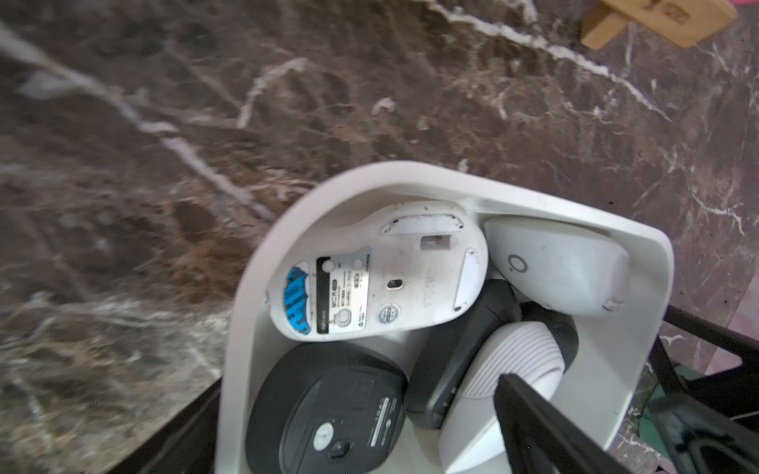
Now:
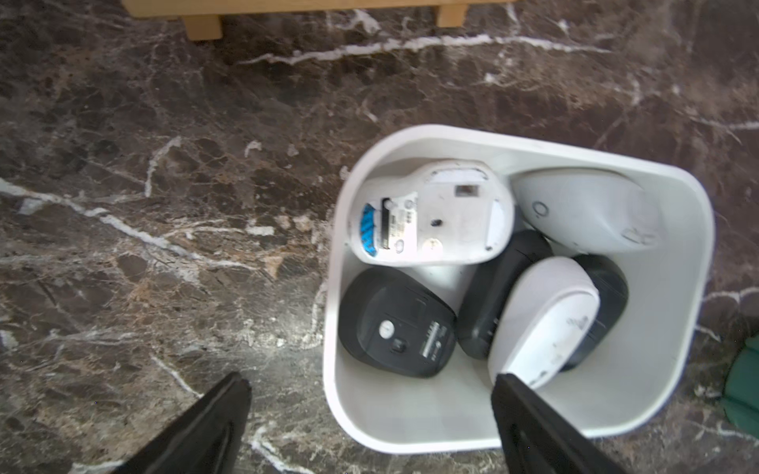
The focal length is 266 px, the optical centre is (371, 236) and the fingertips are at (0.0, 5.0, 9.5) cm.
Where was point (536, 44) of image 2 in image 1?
[634, 93]
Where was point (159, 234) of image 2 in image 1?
[243, 183]
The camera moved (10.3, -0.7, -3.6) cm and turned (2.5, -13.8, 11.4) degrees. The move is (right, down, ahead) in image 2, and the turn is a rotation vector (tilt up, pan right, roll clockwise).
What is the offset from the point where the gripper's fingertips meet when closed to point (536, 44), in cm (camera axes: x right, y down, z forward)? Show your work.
Match in image 1: (634, 93)
Lens distortion: small
Corrected for the turn = (634, 93) rotated by (-2.5, 13.8, -11.4) degrees = (741, -6)
Disparity in x = 741 - 536 = 205 px
Pixels from centre = 741 - 371 = 370 px
Depth = (focal length · move right - pixels from centre · move ahead) / disparity = (266 · 10.3 - 370 · (-3.6)) / 205 = (2739.8 - (-1332)) / 205 = 4071.8 / 205 = 19.9 cm
Right of the camera ≈ 12.4 cm
Down from the camera ≈ -13.5 cm
Offset = (right, down, depth) - fingertips = (12.4, -13.5, 19.9) - (0.0, 5.0, 9.5) = (12.4, -18.5, 10.4) cm
Between the fingers? no
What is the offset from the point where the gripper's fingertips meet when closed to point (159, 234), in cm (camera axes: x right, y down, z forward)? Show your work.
Match in image 1: (243, 183)
Lens distortion: small
Corrected for the turn = (243, 183) rotated by (-2.5, 13.8, -11.4) degrees = (309, 217)
Disparity in x = 309 - 159 = 150 px
Pixels from centre = 309 - 371 = -62 px
Depth = (focal length · move right - pixels from centre · move ahead) / disparity = (266 · 10.3 - (-62) · (-3.6)) / 150 = (2739.8 - 223.2) / 150 = 2516.6 / 150 = 16.8 cm
Right of the camera = (x - centre x) · depth / focal length = (159 - 371) · 16.8 / 266 = -13.4 cm
Down from the camera = (y - centre y) · depth / focal length = (234 - 236) · 16.8 / 266 = -0.1 cm
Offset = (right, down, depth) - fingertips = (-13.4, -0.1, 16.8) - (0.0, 5.0, 9.5) = (-13.4, -5.1, 7.3) cm
Between the fingers? no
